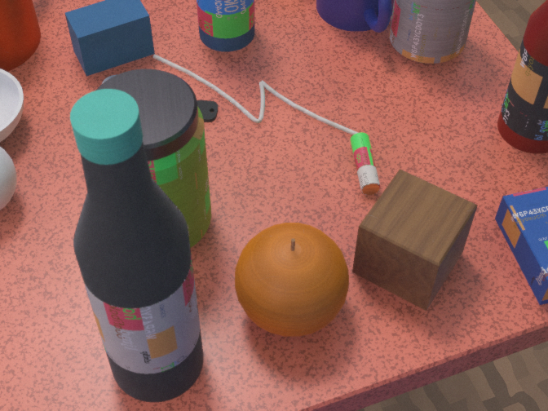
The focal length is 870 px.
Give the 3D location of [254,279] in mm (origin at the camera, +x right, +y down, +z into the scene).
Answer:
(-12, 45, 533)

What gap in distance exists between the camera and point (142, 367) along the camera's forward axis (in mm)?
506

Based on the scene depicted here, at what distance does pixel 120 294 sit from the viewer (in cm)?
44.2

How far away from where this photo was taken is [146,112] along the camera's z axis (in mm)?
532

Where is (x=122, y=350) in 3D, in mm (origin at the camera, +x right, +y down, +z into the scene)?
(-86, 82, 493)

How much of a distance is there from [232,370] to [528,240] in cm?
21.5

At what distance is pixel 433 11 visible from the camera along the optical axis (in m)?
0.68

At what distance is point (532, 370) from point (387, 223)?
974 mm

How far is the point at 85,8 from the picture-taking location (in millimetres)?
708

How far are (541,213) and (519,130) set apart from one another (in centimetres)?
8.4

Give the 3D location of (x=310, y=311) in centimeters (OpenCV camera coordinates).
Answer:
(2.2, 6.5, 53.0)

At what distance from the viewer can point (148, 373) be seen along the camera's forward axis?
20.19 inches

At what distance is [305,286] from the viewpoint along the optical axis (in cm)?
52.5

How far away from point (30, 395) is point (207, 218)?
16.7 cm

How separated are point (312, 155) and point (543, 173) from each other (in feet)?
0.56

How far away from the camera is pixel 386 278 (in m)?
0.58

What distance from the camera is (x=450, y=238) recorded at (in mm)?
553
